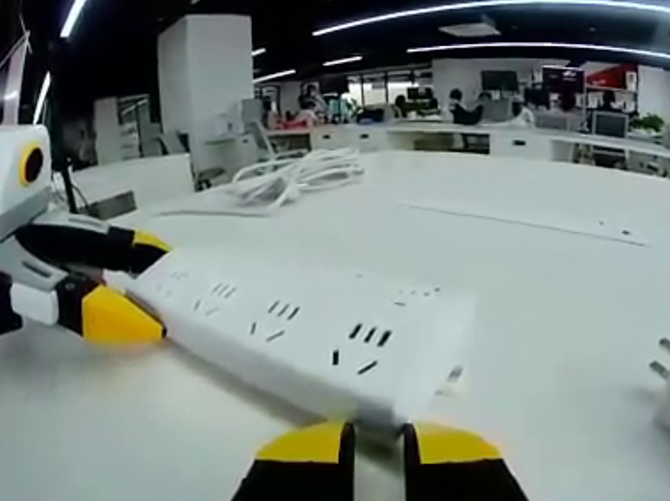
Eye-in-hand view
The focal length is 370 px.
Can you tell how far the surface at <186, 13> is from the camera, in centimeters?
Looks like 386.9 centimeters.
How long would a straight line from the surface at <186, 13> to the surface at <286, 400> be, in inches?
approx 206.5 inches
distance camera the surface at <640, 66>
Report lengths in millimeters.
The camera is 3416 millimeters from the surface at <640, 66>.
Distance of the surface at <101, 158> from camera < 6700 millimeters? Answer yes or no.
Yes
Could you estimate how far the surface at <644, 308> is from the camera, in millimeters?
171 millimeters from the camera.
